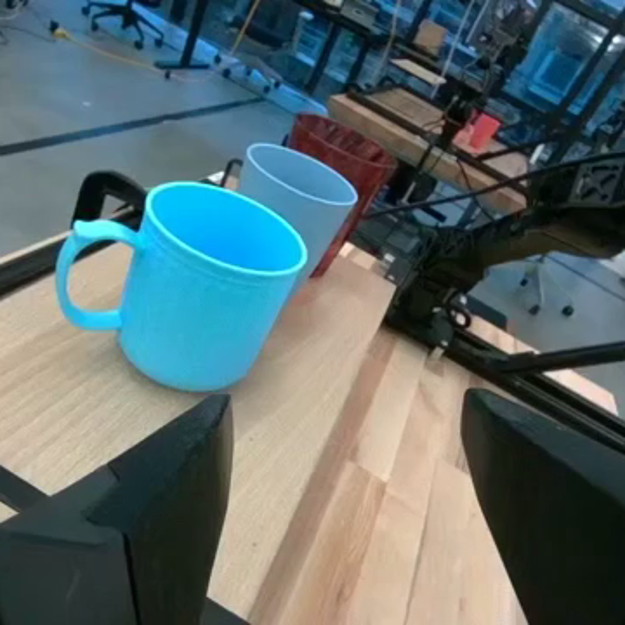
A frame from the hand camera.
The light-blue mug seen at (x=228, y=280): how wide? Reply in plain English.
Approximately 10.7 cm.
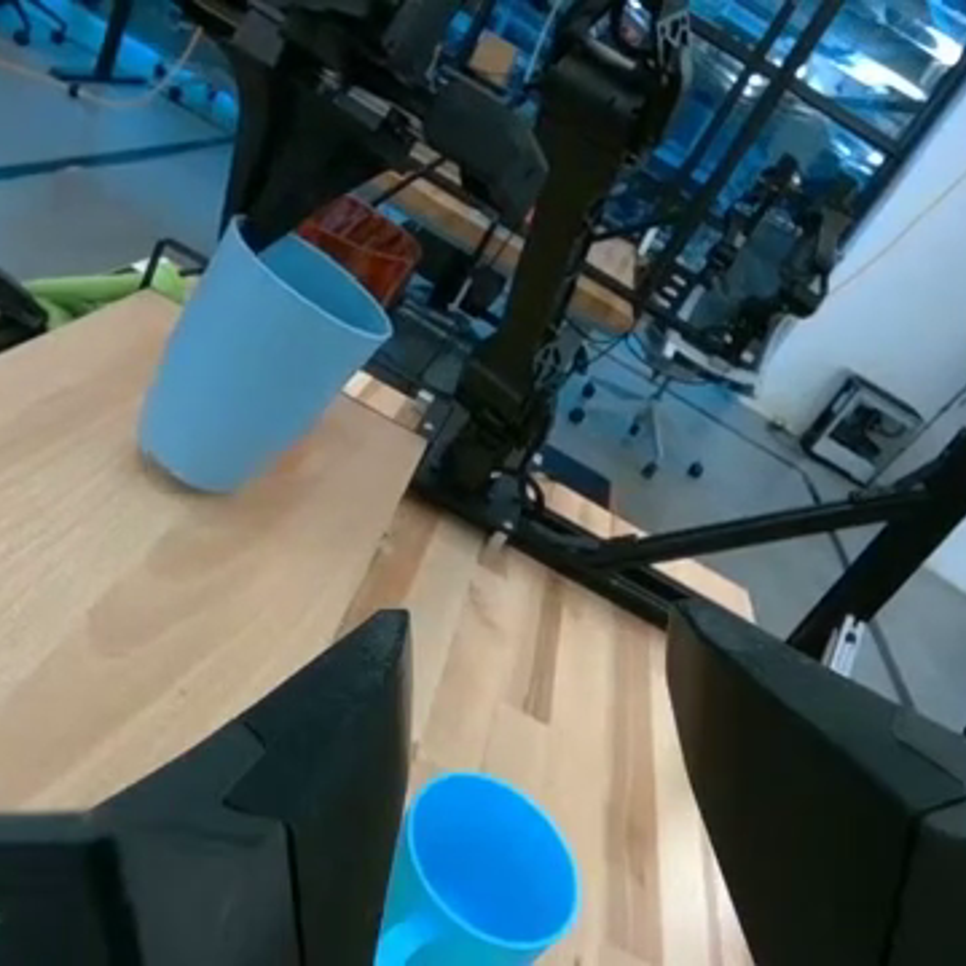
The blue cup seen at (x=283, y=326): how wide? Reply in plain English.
Approximately 6.9 cm.
